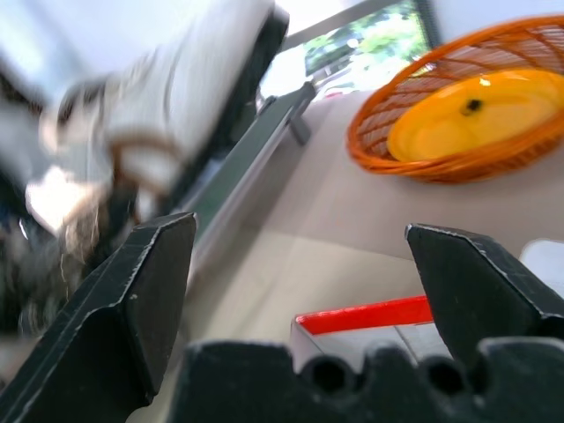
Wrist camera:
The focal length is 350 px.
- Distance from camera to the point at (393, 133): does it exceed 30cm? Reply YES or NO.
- YES.
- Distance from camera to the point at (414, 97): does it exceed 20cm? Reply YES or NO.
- YES.
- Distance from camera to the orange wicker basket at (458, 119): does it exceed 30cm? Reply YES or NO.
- YES.
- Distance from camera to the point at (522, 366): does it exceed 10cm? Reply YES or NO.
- NO.
